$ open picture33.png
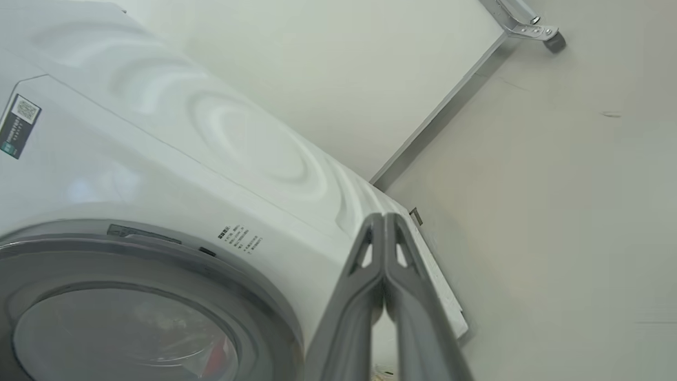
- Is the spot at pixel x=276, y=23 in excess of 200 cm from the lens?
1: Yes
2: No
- 2
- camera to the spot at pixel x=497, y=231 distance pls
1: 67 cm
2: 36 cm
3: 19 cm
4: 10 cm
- 1
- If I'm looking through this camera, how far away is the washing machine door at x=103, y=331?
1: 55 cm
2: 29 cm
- 1
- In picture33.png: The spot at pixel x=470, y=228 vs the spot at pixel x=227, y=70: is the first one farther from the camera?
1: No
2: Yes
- 1
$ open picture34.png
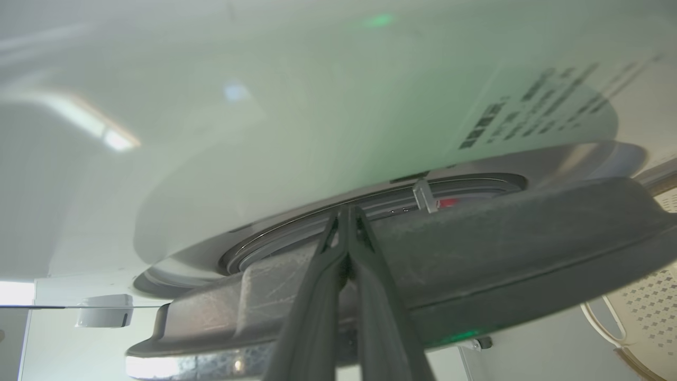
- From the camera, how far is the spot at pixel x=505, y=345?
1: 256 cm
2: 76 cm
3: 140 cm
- 2
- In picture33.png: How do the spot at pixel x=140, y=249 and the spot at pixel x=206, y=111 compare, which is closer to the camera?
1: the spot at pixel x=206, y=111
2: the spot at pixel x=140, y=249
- 2
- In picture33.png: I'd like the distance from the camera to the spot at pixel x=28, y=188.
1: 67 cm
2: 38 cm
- 2
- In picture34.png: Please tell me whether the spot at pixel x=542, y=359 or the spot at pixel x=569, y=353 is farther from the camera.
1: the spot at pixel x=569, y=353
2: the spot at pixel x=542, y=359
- 2
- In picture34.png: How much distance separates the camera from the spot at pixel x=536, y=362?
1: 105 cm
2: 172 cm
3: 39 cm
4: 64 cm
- 4
